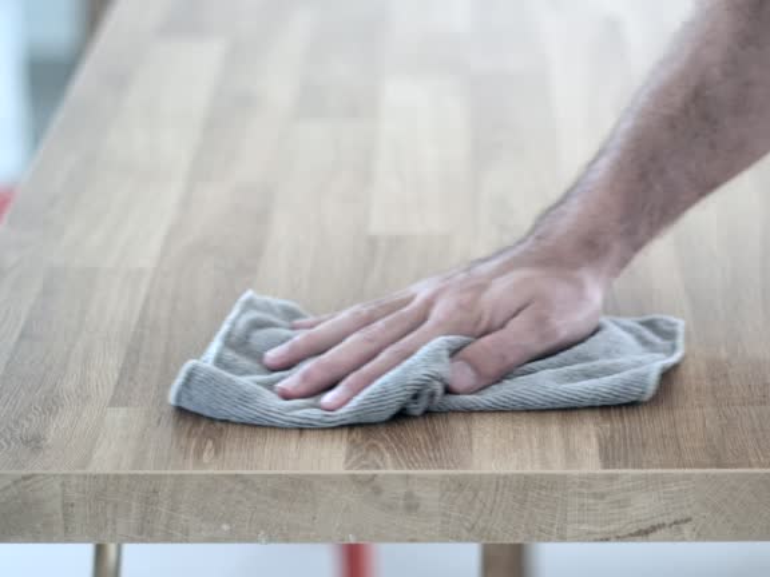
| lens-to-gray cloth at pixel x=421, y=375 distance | 1.2 m |
